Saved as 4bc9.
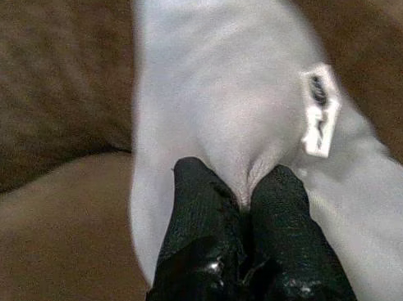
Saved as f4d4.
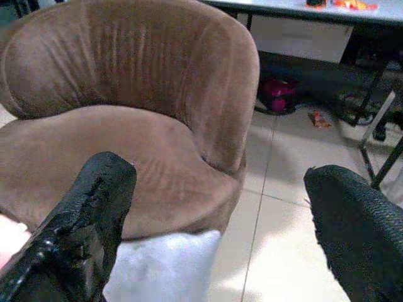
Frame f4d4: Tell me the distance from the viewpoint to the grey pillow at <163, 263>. I'd say 49.3 cm.
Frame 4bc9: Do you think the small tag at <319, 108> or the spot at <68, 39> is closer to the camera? The small tag at <319, 108>, by the look of it.
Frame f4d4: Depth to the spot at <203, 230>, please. I'd say 63.1 cm.
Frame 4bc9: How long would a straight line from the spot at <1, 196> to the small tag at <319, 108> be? That's roughly 64.5 cm.
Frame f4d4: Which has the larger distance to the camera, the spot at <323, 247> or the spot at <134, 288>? The spot at <134, 288> is farther.
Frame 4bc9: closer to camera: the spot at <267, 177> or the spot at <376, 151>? Should be the spot at <267, 177>.
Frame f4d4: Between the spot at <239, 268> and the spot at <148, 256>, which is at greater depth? The spot at <239, 268> is the more distant one.
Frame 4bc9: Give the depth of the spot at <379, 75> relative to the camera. The spot at <379, 75> sits about 33.3 cm away.
